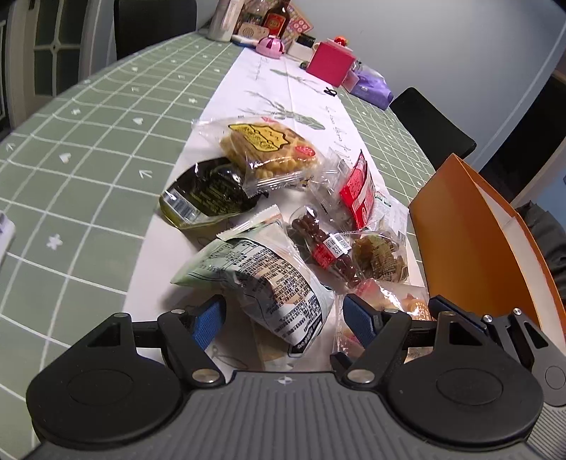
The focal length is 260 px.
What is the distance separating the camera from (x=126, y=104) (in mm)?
285

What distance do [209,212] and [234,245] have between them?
0.229ft

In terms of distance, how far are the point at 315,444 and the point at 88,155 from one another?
11.65 inches

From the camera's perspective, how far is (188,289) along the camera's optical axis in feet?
0.579

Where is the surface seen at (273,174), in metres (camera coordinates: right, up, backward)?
(-0.010, 0.055, -0.232)

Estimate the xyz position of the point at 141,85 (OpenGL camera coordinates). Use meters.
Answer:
(-0.231, 0.243, -0.330)

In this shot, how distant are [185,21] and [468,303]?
105.1 centimetres

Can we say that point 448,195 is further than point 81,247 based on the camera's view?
Yes

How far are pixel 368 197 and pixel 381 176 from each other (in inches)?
5.49

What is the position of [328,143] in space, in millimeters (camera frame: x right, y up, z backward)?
(73, 152, -415)

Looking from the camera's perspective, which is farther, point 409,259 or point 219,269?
point 409,259

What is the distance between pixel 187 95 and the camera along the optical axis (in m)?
0.353

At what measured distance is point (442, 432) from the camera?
1.38 inches

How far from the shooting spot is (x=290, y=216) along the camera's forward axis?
266 mm

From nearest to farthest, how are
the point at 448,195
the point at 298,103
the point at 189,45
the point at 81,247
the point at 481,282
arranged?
the point at 81,247 < the point at 481,282 < the point at 448,195 < the point at 298,103 < the point at 189,45

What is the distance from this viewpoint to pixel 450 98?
993 mm

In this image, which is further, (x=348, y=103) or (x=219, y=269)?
(x=348, y=103)

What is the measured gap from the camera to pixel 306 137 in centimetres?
39.5

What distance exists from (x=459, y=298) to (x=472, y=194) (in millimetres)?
125

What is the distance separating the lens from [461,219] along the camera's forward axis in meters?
0.265

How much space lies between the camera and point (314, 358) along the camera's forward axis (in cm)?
17.7

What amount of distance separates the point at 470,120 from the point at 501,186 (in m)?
1.820

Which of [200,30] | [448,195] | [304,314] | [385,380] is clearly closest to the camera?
[385,380]
